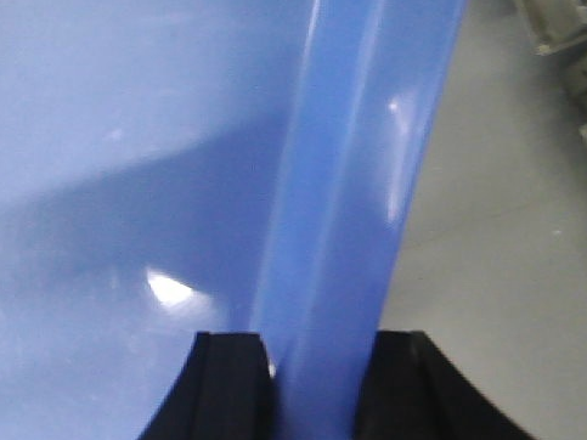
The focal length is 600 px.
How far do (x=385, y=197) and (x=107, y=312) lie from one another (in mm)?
116

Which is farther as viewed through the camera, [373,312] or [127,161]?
[127,161]

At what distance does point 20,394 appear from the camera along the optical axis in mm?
186

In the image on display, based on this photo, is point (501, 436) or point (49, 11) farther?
point (49, 11)

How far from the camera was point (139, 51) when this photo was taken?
0.574 ft

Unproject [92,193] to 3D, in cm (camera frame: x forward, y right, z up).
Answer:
(18.2, -6.0, 0.8)

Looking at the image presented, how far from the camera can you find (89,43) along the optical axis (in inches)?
6.88

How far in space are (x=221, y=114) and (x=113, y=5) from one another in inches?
1.66

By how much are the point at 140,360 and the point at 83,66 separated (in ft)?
0.30

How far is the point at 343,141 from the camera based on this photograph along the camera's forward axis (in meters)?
0.10

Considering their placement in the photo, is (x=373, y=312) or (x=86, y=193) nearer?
(x=373, y=312)

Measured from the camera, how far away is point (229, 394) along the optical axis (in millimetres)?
92

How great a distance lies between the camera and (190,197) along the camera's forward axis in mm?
184

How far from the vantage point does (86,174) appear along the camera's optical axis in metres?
0.18

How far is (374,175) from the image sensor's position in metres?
0.10

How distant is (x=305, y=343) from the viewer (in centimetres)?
10.0

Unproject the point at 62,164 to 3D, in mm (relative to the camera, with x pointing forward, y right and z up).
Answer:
(181, -69, 17)

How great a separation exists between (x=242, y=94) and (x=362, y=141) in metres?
0.08

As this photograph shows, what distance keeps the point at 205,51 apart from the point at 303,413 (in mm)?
112

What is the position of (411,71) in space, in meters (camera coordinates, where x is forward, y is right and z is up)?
(0.097, 0.019, 0.024)
